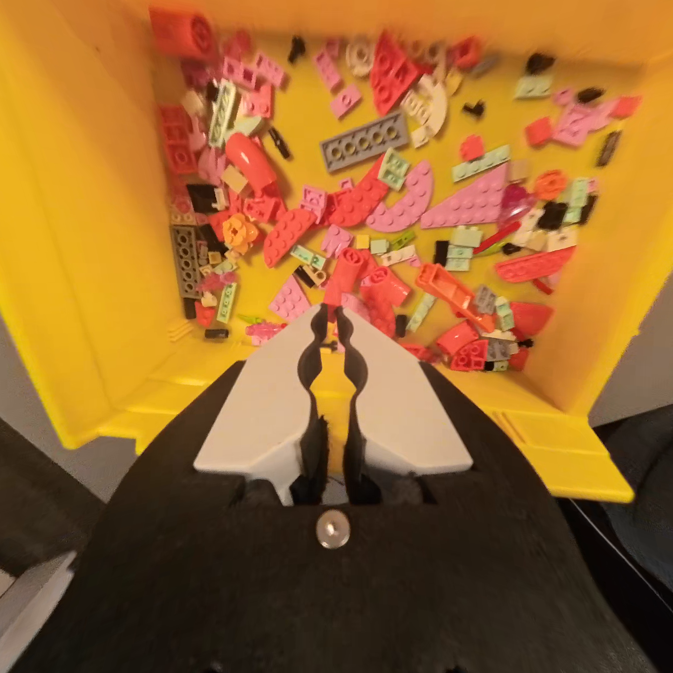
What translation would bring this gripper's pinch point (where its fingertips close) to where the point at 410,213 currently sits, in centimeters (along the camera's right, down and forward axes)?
(4.6, -6.1, 2.2)

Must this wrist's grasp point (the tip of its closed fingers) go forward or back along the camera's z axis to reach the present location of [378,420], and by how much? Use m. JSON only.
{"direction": "back", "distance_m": 0.077}

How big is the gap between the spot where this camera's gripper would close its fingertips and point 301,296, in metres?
0.05

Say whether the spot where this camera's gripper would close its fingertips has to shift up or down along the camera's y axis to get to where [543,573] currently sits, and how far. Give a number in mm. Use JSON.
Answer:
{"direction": "down", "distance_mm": 53}

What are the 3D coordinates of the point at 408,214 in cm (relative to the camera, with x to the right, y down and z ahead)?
(4.5, -7.5, 17.5)

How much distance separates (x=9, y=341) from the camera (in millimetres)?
236

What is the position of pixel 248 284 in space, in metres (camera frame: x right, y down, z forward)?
(-0.063, -0.037, 0.203)

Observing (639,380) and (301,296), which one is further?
(639,380)

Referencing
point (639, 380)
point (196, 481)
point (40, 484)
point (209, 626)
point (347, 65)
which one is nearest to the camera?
point (209, 626)

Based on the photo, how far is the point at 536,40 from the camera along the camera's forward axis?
13.4cm

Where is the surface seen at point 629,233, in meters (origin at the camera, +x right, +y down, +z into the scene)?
(0.156, -0.055, 0.151)

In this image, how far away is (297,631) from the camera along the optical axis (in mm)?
40

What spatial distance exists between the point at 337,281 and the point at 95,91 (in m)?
0.14

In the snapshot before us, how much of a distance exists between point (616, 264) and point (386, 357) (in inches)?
6.17

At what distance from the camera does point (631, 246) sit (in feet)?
0.49

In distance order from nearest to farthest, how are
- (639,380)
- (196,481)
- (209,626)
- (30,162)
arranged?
(209,626) → (196,481) → (30,162) → (639,380)

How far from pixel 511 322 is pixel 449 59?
0.16m

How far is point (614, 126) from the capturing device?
15.5cm

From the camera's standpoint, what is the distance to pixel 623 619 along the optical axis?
325mm

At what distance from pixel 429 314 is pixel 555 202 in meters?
0.10

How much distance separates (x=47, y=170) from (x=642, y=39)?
0.869 ft

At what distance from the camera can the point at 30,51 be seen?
0.10 meters

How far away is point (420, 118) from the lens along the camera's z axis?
155 mm

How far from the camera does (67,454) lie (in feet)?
0.93

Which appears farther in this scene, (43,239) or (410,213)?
(410,213)

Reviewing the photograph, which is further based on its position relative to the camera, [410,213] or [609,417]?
[609,417]

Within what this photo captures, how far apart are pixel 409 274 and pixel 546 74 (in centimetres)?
12.1
